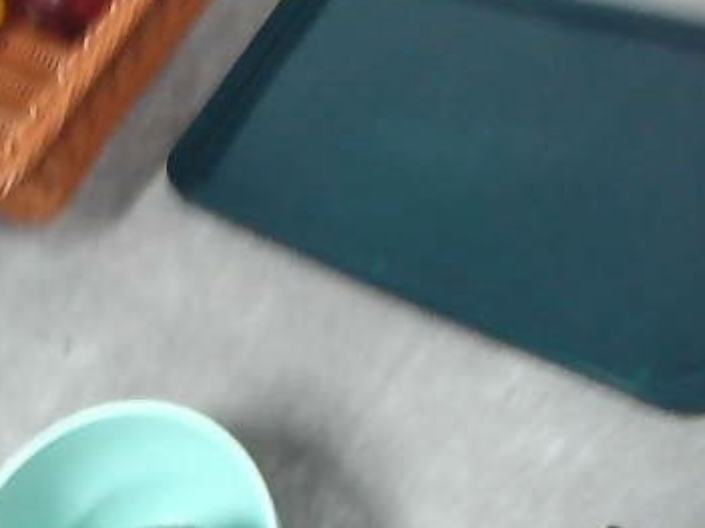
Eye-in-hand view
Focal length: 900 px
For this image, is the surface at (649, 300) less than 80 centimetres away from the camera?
Yep

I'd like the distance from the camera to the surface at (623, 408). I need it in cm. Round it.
32 centimetres

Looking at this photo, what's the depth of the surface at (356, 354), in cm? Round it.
36 centimetres

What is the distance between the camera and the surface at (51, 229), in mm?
438 millimetres

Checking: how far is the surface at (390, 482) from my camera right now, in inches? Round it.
13 inches

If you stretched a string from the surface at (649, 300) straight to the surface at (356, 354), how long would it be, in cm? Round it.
11 centimetres

